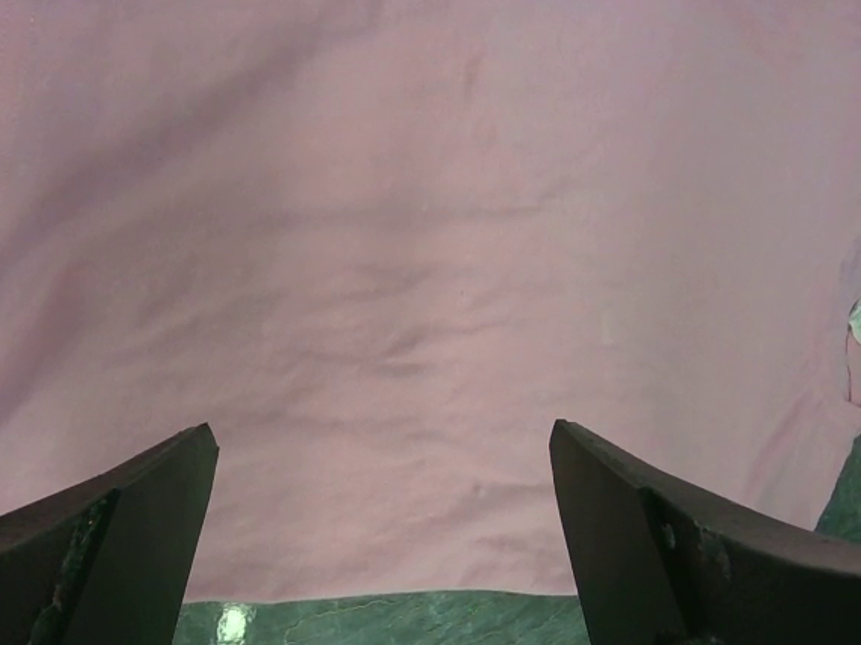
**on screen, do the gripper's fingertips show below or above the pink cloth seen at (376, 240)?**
Below

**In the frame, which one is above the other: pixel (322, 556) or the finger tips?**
The finger tips

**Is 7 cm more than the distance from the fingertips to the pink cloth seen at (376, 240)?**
No

